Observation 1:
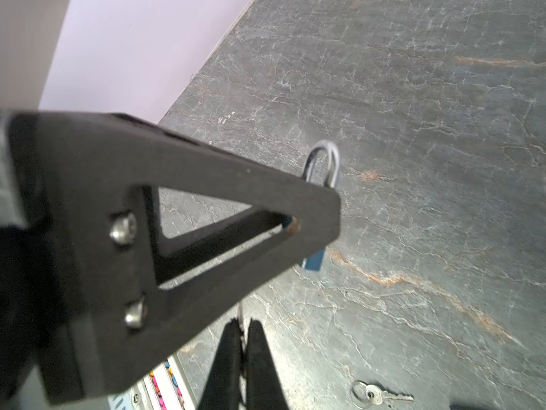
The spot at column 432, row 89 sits 34.1 centimeters from the camera.
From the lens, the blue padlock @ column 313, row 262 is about 9.7 centimeters away.
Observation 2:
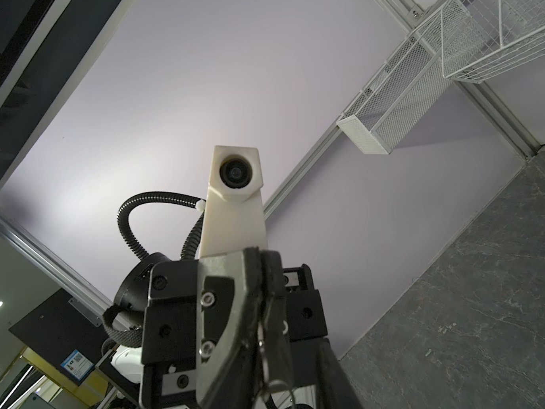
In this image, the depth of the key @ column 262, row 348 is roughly 8.8 centimeters.
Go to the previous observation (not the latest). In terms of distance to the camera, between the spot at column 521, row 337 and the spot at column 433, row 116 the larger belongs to the spot at column 433, row 116.
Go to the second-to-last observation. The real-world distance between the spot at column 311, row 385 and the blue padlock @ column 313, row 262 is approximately 26.1 centimeters.
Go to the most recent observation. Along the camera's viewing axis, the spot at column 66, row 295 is 81.0 centimeters out.
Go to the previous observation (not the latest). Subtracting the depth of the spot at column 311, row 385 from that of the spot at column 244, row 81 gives 17.4 centimeters.
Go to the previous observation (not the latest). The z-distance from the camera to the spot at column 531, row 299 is 26.1 centimeters.
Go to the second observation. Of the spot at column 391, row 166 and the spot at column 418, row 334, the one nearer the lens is the spot at column 418, row 334.
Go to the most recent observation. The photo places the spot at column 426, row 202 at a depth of 66.3 centimeters.
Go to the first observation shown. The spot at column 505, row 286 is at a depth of 26.9 centimeters.
